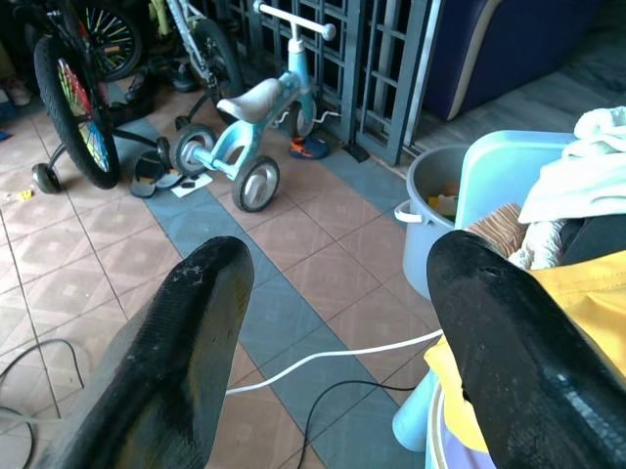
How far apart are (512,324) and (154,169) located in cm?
119.5

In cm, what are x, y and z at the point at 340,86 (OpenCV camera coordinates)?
(6.5, -43.7, 117.8)

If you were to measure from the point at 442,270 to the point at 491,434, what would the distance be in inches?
1.30

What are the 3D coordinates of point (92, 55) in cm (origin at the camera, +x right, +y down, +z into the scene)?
(-65.6, -51.0, 112.4)

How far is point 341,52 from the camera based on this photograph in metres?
1.10

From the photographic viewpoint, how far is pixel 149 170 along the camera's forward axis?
1.12m

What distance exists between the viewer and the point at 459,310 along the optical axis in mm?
82

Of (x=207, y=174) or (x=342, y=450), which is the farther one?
(x=207, y=174)

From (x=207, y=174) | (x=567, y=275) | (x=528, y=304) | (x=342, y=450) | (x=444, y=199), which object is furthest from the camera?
(x=207, y=174)

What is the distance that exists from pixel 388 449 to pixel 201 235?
0.65 m

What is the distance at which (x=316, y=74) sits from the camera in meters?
1.21

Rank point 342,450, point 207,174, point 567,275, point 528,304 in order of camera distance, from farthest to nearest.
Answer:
point 207,174
point 342,450
point 567,275
point 528,304

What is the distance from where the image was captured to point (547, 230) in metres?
0.23

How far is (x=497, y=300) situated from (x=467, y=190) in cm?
29.1

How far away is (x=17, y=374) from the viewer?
0.78m

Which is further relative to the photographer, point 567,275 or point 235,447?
point 235,447

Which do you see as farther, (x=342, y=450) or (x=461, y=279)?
(x=342, y=450)

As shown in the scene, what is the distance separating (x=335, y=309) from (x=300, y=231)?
0.24 metres

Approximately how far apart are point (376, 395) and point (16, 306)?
0.82 metres

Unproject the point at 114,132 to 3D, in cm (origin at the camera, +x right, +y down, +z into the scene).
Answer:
(-57.6, -28.0, 109.8)

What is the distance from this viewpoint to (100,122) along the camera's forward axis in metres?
1.02

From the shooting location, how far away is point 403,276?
3.077ft

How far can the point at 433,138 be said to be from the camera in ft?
4.07
